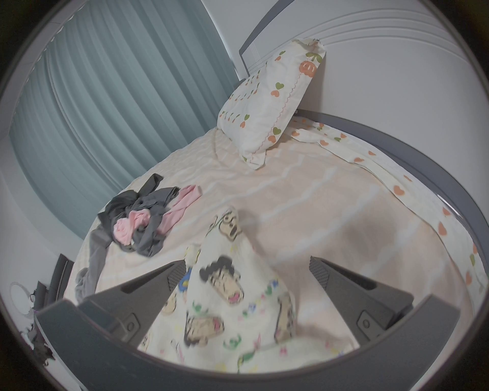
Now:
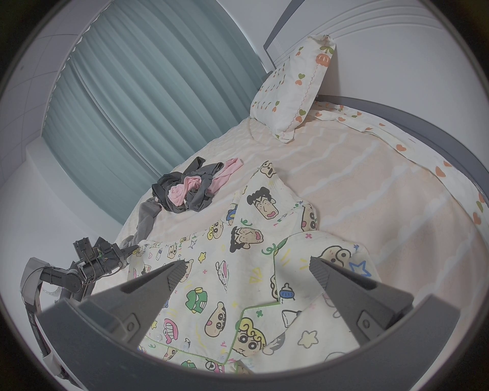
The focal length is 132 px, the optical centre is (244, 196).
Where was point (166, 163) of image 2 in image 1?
[126, 172]
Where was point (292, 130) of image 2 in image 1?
[263, 152]
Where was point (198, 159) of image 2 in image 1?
[154, 176]
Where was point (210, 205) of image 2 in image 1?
[160, 253]
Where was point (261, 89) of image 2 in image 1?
[231, 97]
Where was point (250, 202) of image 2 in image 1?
[203, 280]
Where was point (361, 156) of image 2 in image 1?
[354, 206]
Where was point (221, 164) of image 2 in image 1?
[177, 190]
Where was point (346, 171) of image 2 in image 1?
[335, 227]
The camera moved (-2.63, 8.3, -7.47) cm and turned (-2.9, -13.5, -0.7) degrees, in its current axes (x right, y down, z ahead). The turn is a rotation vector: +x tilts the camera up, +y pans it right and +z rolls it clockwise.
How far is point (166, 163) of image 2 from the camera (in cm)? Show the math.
In image 1: (126, 172)
Lens distortion: too large to triangulate
Depth ≈ 143.4 cm
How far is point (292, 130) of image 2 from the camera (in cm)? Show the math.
In image 1: (263, 152)
Lens distortion: too large to triangulate
Depth ≈ 40.4 cm
